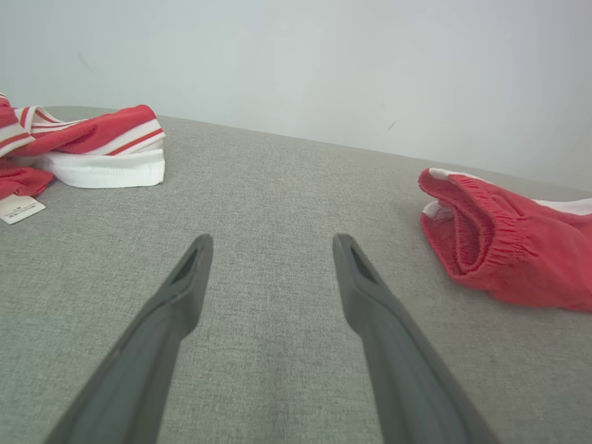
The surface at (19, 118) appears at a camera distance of 24 centimetres.
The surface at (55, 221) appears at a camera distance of 20 centimetres.
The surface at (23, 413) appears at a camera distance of 12 centimetres.
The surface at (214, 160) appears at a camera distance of 31 centimetres.
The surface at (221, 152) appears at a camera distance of 34 centimetres.
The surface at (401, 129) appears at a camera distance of 63 centimetres.
